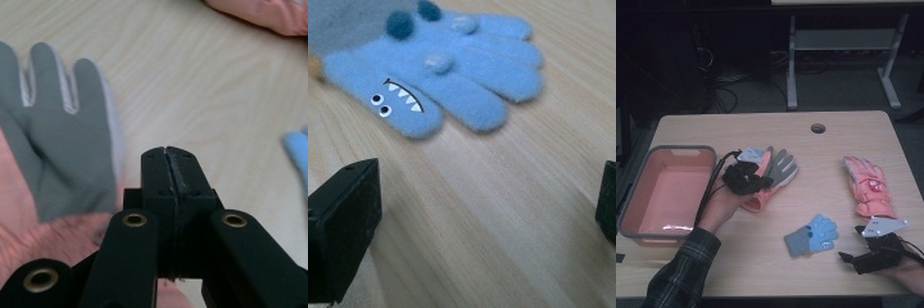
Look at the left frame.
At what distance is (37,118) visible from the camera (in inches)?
7.14

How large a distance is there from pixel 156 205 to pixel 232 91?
0.634 ft

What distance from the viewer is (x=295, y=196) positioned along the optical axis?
20.6cm

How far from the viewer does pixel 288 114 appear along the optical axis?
0.796 feet

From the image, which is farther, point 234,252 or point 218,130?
point 218,130

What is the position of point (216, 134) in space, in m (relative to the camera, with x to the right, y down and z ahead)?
(0.047, -0.014, 0.224)

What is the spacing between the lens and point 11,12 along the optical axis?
0.863ft

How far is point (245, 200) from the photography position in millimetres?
200

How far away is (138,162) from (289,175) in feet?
0.351

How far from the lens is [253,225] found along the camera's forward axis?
0.072 metres

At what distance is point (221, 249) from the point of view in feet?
0.216

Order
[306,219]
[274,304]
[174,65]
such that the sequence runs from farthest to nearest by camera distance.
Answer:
[174,65]
[306,219]
[274,304]

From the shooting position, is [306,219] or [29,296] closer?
[29,296]

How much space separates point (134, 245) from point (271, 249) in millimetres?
28

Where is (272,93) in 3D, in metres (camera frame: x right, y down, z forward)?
(0.099, -0.050, 0.252)

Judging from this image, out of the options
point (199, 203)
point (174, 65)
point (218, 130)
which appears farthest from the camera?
point (174, 65)

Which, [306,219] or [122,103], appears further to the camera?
[122,103]

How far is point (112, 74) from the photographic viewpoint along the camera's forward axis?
0.242 meters

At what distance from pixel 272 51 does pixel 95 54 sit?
0.163 meters

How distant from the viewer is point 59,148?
0.171 meters

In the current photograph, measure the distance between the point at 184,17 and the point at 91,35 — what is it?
9.4 cm

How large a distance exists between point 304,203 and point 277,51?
0.489ft

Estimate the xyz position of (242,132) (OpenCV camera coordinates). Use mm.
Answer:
(67, -17, 229)
